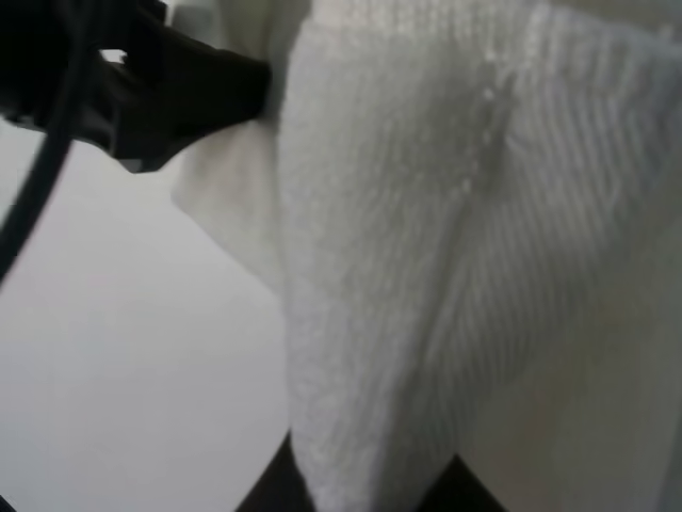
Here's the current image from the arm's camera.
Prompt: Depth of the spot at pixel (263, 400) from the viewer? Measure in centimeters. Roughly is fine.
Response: 32 centimeters.

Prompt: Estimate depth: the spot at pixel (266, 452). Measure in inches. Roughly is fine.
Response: 13 inches.

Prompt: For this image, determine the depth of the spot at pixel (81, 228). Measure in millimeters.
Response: 422 millimeters.

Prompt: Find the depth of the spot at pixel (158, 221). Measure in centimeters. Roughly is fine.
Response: 37 centimeters.

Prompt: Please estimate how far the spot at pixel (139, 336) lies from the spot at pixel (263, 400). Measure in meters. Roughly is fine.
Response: 0.12 meters.

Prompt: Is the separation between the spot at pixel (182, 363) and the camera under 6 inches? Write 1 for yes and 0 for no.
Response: 0

